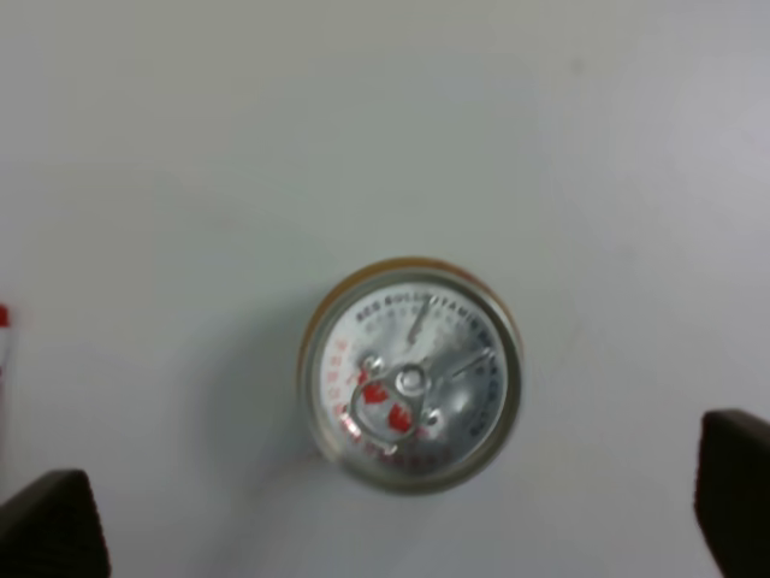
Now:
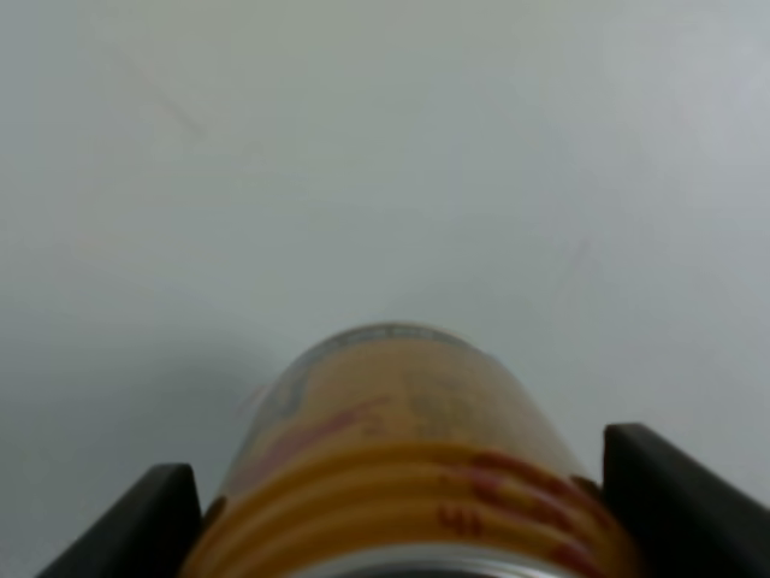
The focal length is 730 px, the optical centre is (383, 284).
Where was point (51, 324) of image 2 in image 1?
[78, 401]
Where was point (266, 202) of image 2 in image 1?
[278, 284]
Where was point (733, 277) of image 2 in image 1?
[719, 347]
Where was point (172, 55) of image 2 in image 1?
[193, 154]
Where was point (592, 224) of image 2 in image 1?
[583, 299]
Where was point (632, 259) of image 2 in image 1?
[622, 331]
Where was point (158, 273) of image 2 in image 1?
[178, 352]
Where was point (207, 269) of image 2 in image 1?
[224, 346]
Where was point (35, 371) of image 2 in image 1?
[62, 446]
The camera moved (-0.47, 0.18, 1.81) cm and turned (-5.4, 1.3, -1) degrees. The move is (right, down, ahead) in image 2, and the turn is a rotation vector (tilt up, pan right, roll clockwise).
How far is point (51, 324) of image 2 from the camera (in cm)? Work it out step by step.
Match in image 1: (78, 401)
Lens distortion: small
Corrected for the turn = (78, 401) rotated by (5.4, -1.3, 1) degrees = (60, 327)
Disparity in x = 60 - 51 = 9 px, too small to triangulate
Depth ≈ 25.9 cm
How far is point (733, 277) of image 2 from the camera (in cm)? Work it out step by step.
Match in image 1: (719, 347)
Lens distortion: small
Corrected for the turn = (719, 347) rotated by (5.4, -1.3, 1) degrees = (697, 283)
Disparity in x = 697 - 733 = -36 px
Pixels from centre = 697 - 383 = 314 px
Depth = (focal length · move right - pixels from centre · move ahead) / disparity = (730 · (-0.47) - 314 · 1.81) / (-36) = (-343.1 - 568.34) / (-36) = -911.44 / (-36) = 25.3 cm
